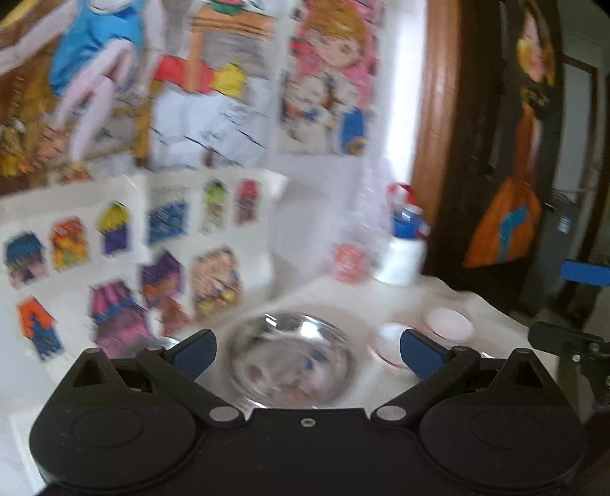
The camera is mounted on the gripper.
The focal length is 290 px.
> What's the range from the camera to the shiny steel bowl at [294, 359]?
~34.9cm
> How far do you reckon the white bottle at [404, 248] is from the shiny steel bowl at [294, 359]?
~30.0cm
> Tell me the distance from the viewpoint to the white bottle at [404, 248].
~51.5cm
> Tell me the distance from the viewpoint to the surface at [416, 103].
~52.0cm
